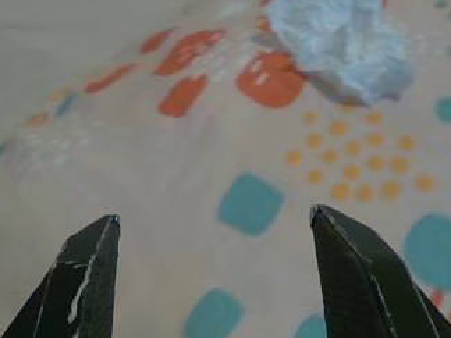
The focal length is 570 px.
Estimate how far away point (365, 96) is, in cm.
24.5
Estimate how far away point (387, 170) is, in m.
0.22
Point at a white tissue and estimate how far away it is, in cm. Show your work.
Position in the image: (327, 21)
Opposite edges: (297, 64), (383, 21)
Apparent size = √((383 − 297)² + (64 − 21)²) = 96 px
Real size ≈ 4.4 cm
Distance = focal length × real size / apparent size = 570 × 4.4 / 96 = 26.1 cm
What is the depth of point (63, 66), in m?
0.55
